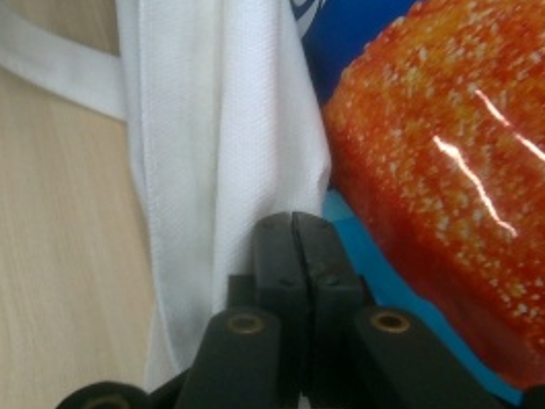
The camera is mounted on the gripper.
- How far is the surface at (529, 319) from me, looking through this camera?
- Estimated at 88 millimetres.
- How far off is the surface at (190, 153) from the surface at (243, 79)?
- approx 23 millimetres
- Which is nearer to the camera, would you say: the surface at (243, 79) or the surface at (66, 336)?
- The surface at (243, 79), by the look of it.
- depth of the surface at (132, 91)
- Estimated at 167 millimetres.
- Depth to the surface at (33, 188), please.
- The depth is 173 millimetres.
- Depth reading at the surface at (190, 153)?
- About 105 millimetres.
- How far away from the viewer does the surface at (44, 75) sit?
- Its depth is about 177 millimetres.
